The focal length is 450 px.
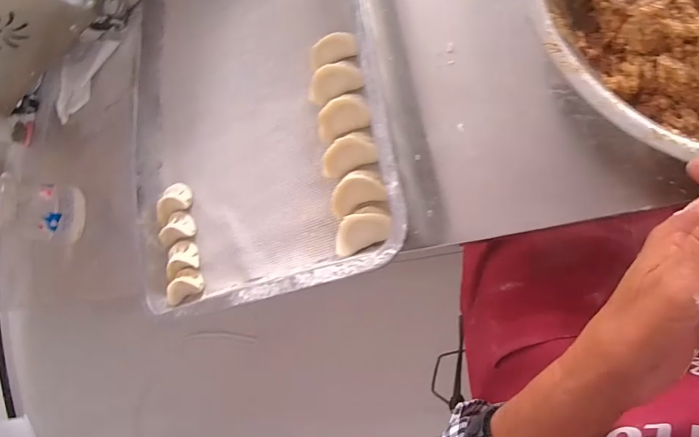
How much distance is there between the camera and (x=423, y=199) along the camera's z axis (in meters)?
0.413

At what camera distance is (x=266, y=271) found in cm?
44.3

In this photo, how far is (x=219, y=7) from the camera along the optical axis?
0.521 m

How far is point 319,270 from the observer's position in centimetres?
36.0

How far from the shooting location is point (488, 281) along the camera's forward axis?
40.6 centimetres

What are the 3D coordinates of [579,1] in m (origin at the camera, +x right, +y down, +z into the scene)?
(0.171, -0.173, 0.291)

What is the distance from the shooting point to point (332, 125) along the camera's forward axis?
0.393 meters

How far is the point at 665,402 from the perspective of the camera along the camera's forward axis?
0.710ft

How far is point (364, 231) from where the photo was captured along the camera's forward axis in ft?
1.230

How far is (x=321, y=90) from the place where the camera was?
401mm
